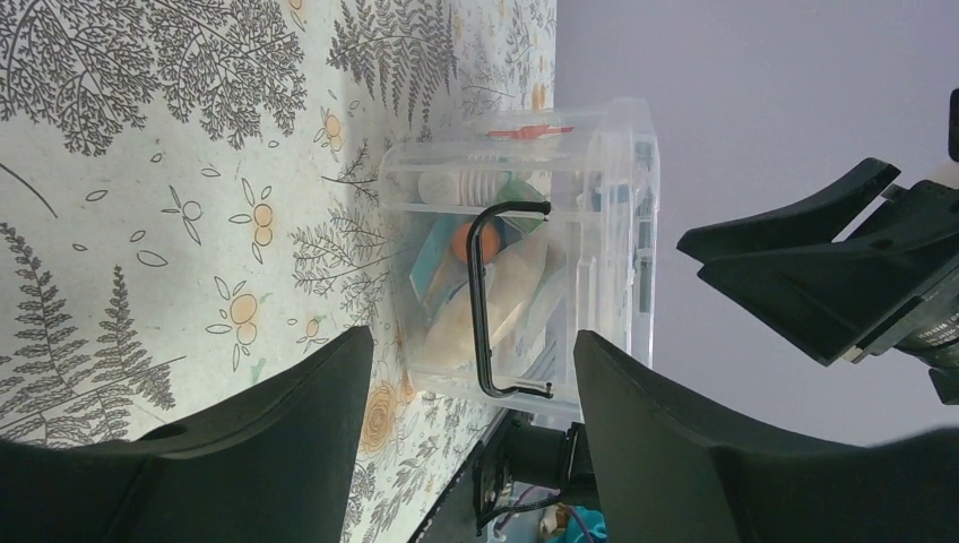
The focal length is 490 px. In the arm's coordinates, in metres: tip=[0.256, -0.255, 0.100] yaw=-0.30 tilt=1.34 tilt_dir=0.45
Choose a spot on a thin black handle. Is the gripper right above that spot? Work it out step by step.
Thin black handle: pixel (510, 206)
Where the gripper would land: (232, 315)
Error right in the image ≈ 0.089 m
Error up in the image ≈ 0.040 m
Image right, in the arm's axes = (cos(yaw), sin(yaw)) = (cos(-0.30), sin(-0.30)) = (0.955, -0.296)
Image up, in the arm's axes = (-sin(yaw), cos(yaw)) = (0.296, 0.955)
Move = error right × image right + error up × image up = 0.089 × (0.955, -0.296) + 0.040 × (0.296, 0.955) = (0.097, 0.012) m
Goal = tip + move = (0.256, -0.255) + (0.097, 0.012) = (0.353, -0.243) m
Distance to move = √(0.097² + 0.012²) = 0.098 m
Lined up (within 0.02 m)? 0.098 ≥ 0.02, so no
